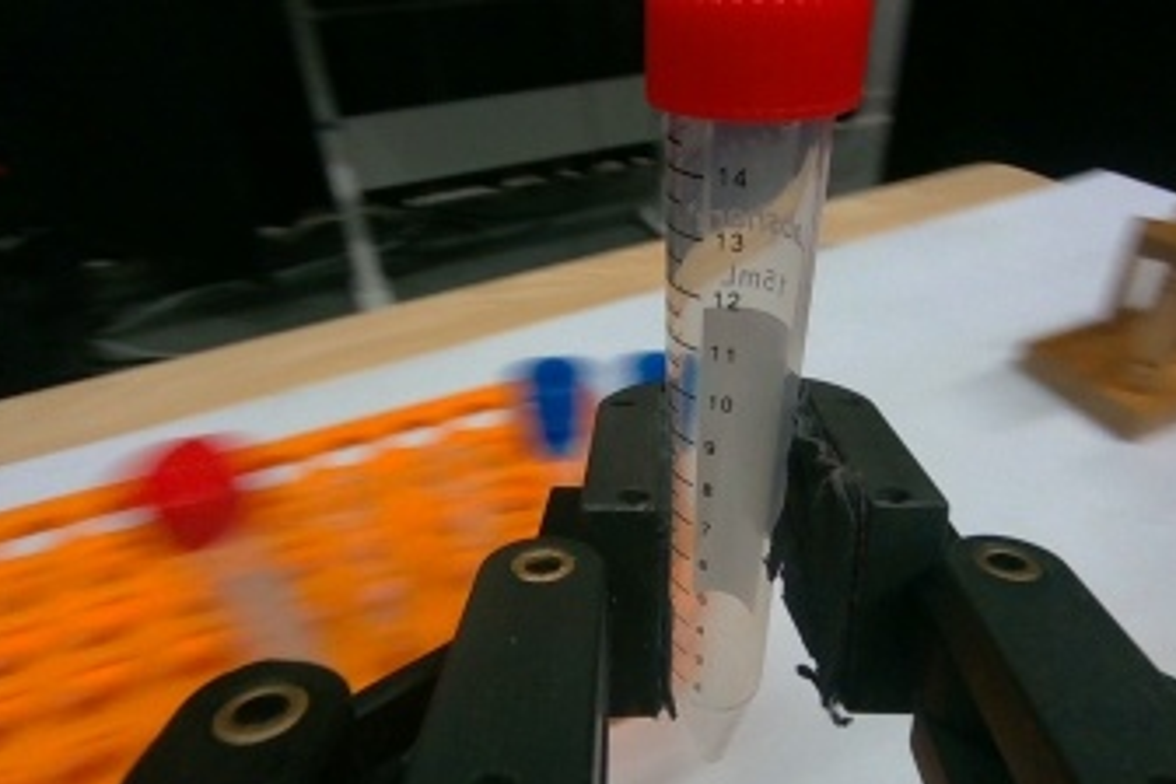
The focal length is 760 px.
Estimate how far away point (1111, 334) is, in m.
0.36
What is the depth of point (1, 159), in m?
1.58
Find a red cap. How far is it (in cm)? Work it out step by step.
Position in the image: (754, 61)
Edges: (649, 61), (866, 61)
Apparent size = 866 - 649 = 217 px
Actual size ~ 1.9 cm
Depth = focal length * actual size / apparent size = 760 * 1.9 / 217 = 6.7 cm
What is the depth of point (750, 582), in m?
0.10
